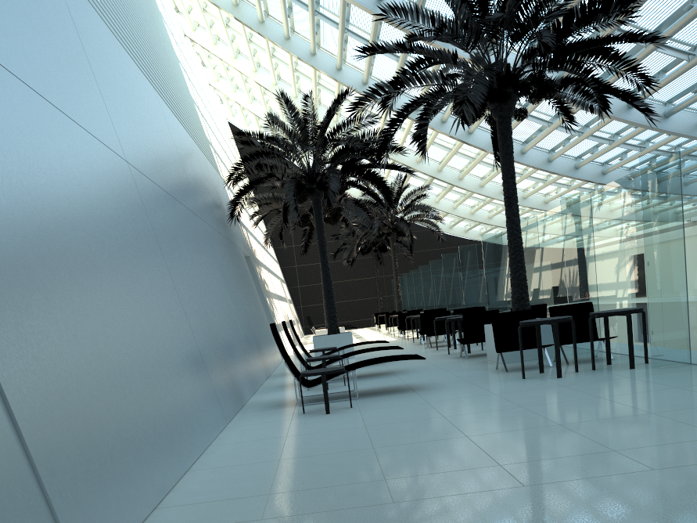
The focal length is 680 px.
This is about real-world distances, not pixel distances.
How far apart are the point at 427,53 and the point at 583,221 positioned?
376cm

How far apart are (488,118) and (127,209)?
756cm

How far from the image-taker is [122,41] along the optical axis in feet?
38.4

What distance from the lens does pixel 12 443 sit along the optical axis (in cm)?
310

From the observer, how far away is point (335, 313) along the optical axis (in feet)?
57.9

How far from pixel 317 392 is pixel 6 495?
7.70m

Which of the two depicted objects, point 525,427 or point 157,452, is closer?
point 157,452

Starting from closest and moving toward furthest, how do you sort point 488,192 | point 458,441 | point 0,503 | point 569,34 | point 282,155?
point 0,503, point 458,441, point 569,34, point 282,155, point 488,192

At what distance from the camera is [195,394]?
7060 mm

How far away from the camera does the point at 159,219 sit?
891 centimetres

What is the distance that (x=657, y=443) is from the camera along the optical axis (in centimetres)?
474

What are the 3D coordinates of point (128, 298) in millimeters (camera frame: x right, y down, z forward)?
(-1924, 327, 6028)

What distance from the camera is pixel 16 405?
326cm

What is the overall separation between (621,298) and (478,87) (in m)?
3.84

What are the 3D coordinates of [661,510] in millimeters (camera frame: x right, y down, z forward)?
(1614, 1260, 3333)

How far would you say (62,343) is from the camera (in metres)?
4.16

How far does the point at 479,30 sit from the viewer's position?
1144 centimetres

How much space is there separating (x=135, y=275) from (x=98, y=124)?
6.29 feet

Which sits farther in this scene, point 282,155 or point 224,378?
point 282,155

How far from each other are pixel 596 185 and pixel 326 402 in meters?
22.1

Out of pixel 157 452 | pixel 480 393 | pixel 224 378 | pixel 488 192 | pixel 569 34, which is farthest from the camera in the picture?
pixel 488 192

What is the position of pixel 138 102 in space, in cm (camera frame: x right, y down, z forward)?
(-316, -232, 1096)

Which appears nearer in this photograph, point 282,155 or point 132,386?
point 132,386
